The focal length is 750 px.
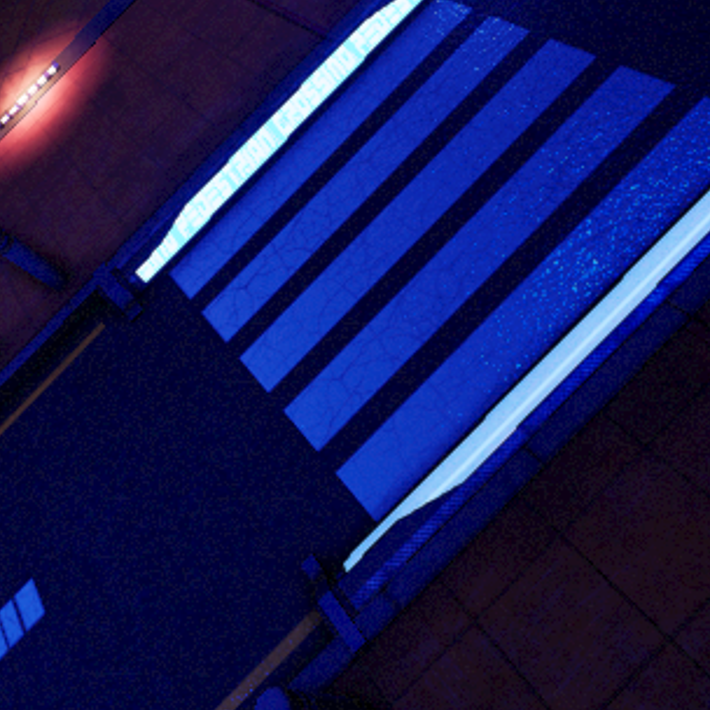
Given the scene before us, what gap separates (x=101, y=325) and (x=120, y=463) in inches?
60.6

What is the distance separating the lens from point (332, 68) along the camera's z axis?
23.4 ft

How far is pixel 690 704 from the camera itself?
4166 mm

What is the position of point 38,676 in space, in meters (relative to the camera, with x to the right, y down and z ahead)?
(-2.52, 2.50, 5.94)

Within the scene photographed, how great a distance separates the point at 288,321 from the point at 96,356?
83.6 inches

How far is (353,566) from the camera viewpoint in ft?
16.6

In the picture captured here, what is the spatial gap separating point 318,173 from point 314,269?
3.41 ft

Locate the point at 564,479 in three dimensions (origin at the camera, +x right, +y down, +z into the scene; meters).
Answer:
(1.19, 0.70, 4.78)

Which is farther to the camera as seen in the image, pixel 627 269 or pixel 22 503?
pixel 22 503

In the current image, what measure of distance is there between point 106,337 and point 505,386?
3904 millimetres

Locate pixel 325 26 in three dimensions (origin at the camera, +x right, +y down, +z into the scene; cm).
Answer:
(-31, -337, 734)

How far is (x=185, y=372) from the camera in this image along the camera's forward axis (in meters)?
6.54

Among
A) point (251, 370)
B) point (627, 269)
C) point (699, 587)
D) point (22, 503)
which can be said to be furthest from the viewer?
point (22, 503)

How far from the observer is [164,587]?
19.0 feet

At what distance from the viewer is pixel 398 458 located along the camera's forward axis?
545 cm

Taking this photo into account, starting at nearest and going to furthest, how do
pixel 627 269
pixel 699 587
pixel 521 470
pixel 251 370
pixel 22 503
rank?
1. pixel 699 587
2. pixel 521 470
3. pixel 627 269
4. pixel 251 370
5. pixel 22 503

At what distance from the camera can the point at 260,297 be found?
21.4 ft

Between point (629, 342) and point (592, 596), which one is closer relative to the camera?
point (592, 596)

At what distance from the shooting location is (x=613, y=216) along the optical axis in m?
5.52

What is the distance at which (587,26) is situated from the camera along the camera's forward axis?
246 inches

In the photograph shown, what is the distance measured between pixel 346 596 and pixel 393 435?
1.14m

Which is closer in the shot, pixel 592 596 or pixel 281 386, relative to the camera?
pixel 592 596

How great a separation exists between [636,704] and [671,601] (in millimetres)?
536
